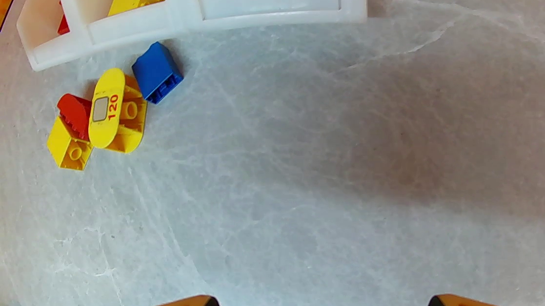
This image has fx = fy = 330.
Suppose the robot spins its wrist half a turn around the camera's viewing axis. Would the blue brick seen at 156,71 then appear right or left of the small red brick seen at 72,108?
Left
To pass between the small red brick seen at 72,108 and the blue brick seen at 156,71 without going around either, which side of the blue brick seen at 156,71 should the fingers skim past, left or right?
Left
With the picture turned half a revolution, where would the gripper lie relative to the yellow square brick seen at 68,147, right or left?
Left
